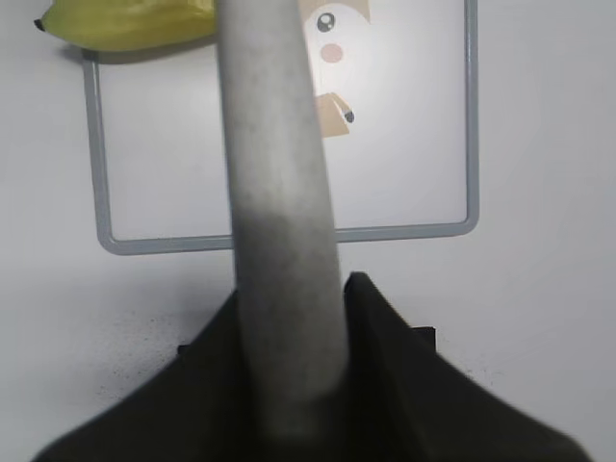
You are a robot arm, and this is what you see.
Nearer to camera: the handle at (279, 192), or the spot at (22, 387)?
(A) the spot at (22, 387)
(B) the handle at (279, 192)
B
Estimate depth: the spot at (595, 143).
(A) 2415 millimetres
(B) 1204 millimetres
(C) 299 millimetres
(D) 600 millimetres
C
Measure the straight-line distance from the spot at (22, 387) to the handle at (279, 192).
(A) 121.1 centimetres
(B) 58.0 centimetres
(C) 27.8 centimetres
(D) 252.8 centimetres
C
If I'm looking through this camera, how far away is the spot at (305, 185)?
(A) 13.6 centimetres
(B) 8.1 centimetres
B
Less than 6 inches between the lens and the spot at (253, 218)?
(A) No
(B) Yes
B
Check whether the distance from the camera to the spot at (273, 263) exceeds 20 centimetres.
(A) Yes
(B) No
B
